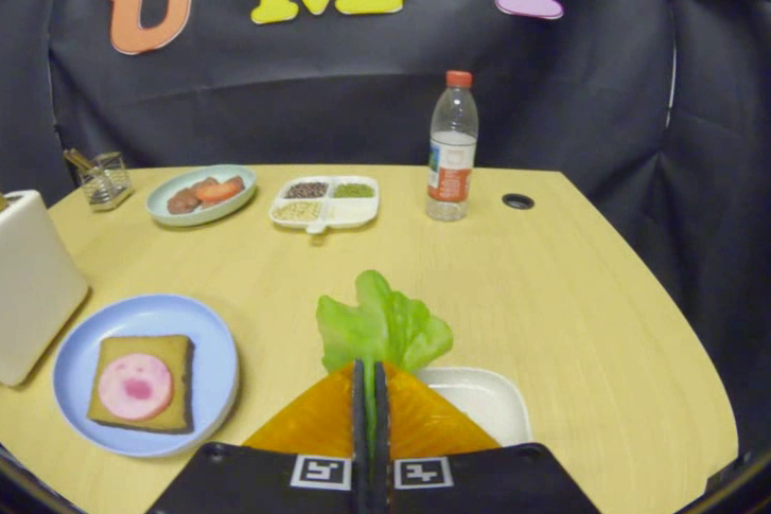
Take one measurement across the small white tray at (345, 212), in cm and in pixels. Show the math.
Real size ≈ 16.6 cm
Edge pixels: (271, 206), (378, 202)
Size in pixels = √((378 − 271)² + (206 − 202)²) = 107 px
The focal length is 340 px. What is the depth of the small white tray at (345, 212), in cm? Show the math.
Depth = focal length × real size ÷ size in pixels = 340 × 16.6 ÷ 107 = 52.7 cm
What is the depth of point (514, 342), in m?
0.29
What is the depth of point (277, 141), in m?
0.79
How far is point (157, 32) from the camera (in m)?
0.60
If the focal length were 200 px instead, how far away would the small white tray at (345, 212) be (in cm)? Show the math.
Depth = focal length × real size ÷ size in pixels = 200 × 16.6 ÷ 107 = 31.0 cm
